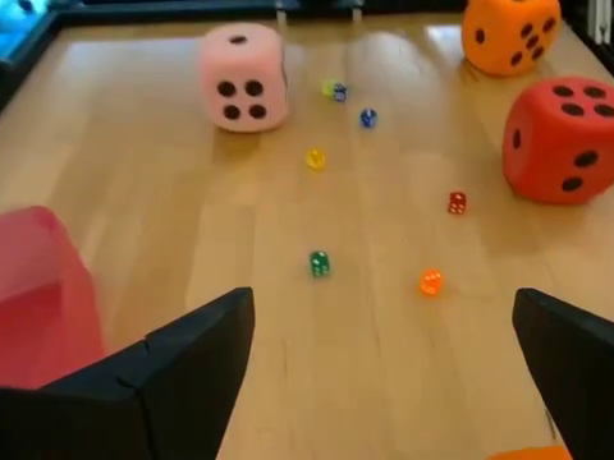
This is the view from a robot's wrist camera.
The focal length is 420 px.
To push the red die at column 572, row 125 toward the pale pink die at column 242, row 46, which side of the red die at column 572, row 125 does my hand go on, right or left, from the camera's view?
Right.

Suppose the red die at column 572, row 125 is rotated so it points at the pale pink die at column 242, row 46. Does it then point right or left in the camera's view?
Left.

